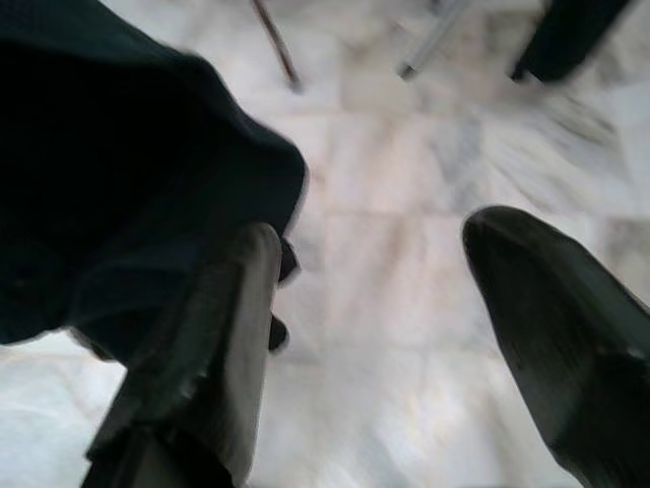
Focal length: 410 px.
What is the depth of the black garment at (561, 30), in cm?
82.0
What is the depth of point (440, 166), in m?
0.94
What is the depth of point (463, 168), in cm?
93.9
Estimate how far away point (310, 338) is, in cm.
82.3
